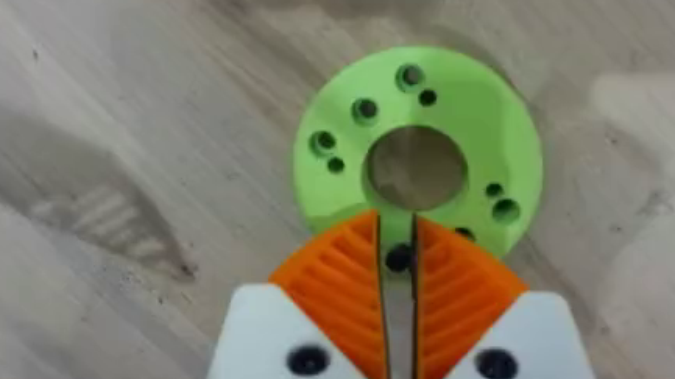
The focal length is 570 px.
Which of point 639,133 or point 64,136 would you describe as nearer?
point 639,133

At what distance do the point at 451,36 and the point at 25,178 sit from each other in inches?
7.24

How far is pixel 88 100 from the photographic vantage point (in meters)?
0.24

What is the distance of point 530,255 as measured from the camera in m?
0.22

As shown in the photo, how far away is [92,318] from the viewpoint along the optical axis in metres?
0.27

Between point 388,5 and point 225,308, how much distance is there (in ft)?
0.47

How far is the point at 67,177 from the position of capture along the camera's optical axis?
0.25 metres

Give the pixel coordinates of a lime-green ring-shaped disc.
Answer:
(488, 138)

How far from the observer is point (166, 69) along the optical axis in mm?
226

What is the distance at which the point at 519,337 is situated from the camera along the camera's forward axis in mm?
134

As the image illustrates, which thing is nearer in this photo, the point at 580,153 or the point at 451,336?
the point at 451,336

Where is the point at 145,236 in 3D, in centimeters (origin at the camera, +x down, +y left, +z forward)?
(2.0, 8.1, 25.0)

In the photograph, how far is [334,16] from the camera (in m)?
0.21

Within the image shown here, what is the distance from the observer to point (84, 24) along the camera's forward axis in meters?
0.23

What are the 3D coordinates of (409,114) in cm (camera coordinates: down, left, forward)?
(-2.6, -2.5, 19.5)

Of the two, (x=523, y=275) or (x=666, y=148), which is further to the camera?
(x=523, y=275)

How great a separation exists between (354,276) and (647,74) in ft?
0.42

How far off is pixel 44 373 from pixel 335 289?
192 millimetres
